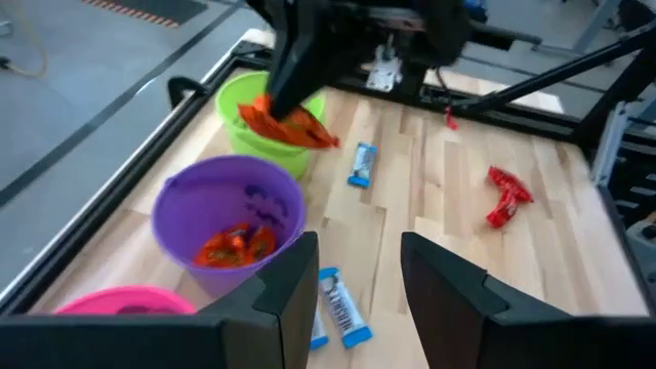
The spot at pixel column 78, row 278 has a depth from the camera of thirty-eight centimetres.
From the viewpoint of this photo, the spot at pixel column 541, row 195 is fifty-six centimetres away.
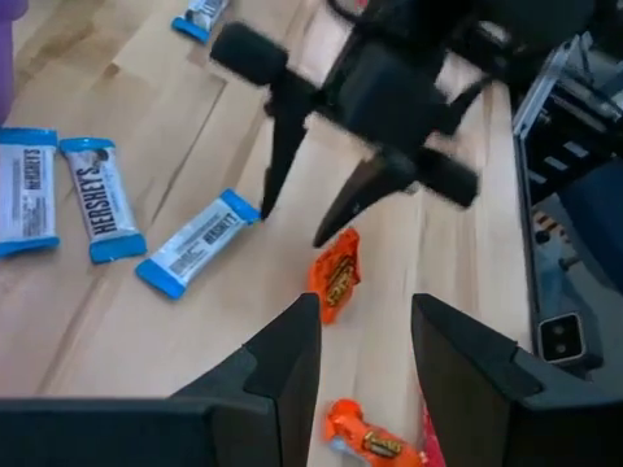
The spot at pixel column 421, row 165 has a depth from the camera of twenty-seven centimetres.
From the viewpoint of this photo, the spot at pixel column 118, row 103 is thirty-four centimetres away.
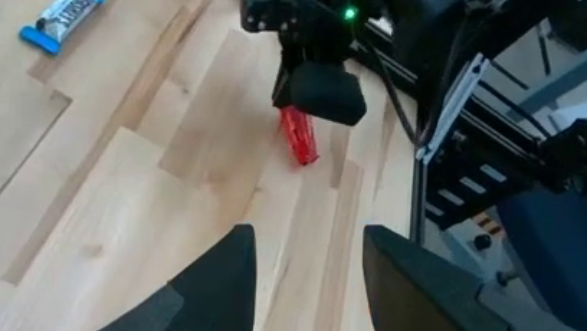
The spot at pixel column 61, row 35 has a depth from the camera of forty centimetres.
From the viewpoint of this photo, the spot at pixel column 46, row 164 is thirty-four centimetres away.
